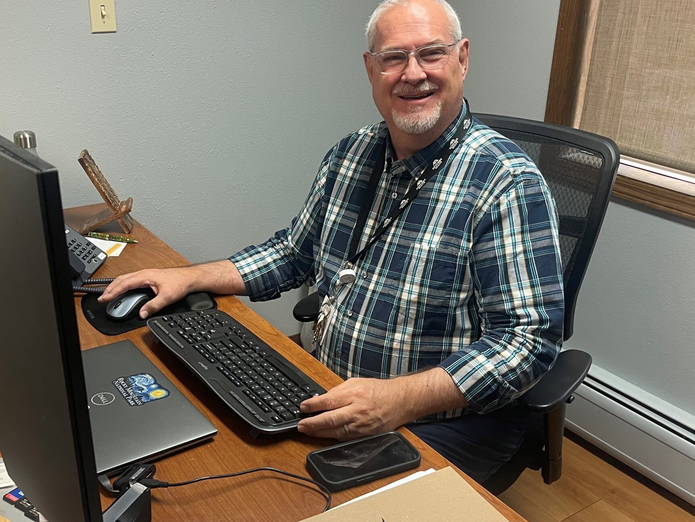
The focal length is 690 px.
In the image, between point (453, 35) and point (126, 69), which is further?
point (126, 69)

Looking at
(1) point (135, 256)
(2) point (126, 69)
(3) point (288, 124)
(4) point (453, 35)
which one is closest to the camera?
(4) point (453, 35)

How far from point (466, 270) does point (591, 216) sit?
11.0 inches

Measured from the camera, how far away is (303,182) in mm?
2480

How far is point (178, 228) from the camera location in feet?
7.43

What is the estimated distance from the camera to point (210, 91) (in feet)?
7.05

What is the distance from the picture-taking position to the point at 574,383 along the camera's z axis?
4.10 ft

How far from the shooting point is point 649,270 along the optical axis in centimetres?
201

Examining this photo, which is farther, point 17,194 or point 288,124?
point 288,124

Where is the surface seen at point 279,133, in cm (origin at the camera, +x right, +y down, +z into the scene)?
(-23, -43, 235)

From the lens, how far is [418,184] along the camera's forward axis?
136cm

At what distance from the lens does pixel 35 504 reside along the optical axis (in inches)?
23.8

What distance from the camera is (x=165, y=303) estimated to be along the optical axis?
1.36 metres

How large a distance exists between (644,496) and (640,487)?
39mm

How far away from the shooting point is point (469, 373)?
1169 mm

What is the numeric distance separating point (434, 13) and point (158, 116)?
103 centimetres

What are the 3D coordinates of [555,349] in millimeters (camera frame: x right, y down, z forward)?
(361, 154, 1227)

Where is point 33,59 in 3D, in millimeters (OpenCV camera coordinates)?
(-848, -544, 1821)

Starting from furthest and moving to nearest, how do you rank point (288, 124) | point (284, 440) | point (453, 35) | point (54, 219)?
point (288, 124) > point (453, 35) > point (284, 440) > point (54, 219)

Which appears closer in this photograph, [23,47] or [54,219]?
[54,219]

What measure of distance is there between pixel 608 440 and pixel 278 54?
1580mm

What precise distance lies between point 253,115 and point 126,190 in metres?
0.48

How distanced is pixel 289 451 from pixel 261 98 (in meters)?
1.53
